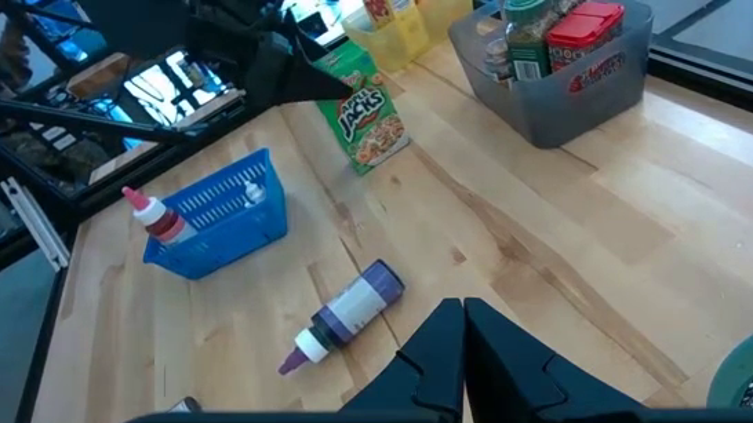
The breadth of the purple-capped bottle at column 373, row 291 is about 0.034 m.
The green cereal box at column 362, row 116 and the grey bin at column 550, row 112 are 0.200 m apart.
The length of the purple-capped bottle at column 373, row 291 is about 0.121 m.
